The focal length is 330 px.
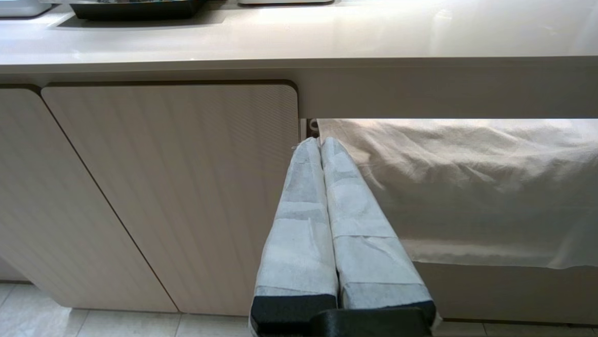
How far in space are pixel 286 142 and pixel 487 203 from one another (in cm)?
52.7

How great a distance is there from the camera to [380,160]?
0.782 m

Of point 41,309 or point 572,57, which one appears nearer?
point 572,57

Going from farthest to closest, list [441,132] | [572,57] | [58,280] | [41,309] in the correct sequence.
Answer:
[41,309] → [58,280] → [441,132] → [572,57]

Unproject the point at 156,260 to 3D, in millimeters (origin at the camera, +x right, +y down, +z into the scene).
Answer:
(-371, 240, 858)

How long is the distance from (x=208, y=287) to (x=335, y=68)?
0.746 m

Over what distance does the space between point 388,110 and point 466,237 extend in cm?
46.8

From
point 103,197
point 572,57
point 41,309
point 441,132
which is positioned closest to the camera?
point 572,57

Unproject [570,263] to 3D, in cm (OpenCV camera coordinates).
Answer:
(63.1, 22.2, 78.3)

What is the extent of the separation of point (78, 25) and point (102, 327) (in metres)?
0.973

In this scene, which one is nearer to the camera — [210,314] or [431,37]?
[431,37]

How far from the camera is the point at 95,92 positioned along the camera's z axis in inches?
19.87

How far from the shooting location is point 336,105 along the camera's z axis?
521mm

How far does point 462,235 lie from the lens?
812mm

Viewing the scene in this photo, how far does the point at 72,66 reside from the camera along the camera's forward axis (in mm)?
481

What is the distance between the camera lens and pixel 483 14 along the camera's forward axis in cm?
56.6

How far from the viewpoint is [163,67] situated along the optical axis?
47.6 centimetres

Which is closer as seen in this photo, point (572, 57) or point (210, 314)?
point (572, 57)

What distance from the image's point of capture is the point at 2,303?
1169 millimetres

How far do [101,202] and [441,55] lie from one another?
0.701 m

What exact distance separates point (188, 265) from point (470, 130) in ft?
2.557

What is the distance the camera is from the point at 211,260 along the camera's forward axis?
0.838 meters

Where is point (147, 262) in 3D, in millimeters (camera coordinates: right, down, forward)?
(-399, 246, 866)
